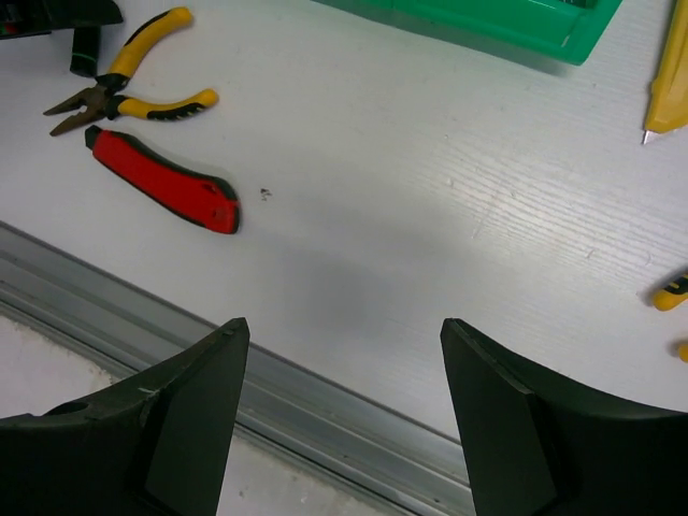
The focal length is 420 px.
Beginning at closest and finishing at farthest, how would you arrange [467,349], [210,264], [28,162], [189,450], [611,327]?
[189,450] < [467,349] < [611,327] < [210,264] < [28,162]

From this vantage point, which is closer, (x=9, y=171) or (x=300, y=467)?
(x=300, y=467)

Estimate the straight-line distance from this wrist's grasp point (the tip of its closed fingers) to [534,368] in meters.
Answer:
0.069

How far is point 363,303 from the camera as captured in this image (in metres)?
0.313

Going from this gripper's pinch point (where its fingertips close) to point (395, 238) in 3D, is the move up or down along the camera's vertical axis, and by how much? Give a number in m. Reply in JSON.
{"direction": "up", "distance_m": 0.040}

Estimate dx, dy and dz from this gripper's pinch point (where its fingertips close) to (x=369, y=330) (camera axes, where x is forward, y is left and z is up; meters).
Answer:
(0.166, -0.017, -0.028)

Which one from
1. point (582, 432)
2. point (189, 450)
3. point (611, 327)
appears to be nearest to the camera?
point (582, 432)

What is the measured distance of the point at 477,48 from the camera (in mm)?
277

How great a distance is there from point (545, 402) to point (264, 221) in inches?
10.79

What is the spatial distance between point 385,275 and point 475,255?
65 millimetres

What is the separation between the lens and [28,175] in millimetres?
368

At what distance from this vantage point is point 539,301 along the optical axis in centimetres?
28.5

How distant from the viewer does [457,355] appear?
12.8 cm

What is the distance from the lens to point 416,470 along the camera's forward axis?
0.319 m

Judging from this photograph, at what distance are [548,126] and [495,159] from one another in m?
0.039

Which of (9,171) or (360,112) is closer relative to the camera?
(360,112)

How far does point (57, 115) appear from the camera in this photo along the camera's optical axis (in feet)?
1.163

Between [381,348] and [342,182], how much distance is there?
0.126m

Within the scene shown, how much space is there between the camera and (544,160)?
0.903 ft

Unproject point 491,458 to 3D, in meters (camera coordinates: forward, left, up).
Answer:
(0.098, -0.033, -0.046)

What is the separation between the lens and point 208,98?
312 millimetres

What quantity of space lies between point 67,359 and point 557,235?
0.416 m

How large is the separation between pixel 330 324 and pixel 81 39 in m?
0.294

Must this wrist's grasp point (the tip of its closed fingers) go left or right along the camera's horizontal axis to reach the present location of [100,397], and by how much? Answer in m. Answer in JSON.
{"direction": "left", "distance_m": 0.047}

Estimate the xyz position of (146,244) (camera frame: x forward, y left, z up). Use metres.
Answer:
(0.349, 0.168, 0.014)

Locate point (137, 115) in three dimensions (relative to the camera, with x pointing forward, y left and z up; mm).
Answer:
(327, 166, 113)
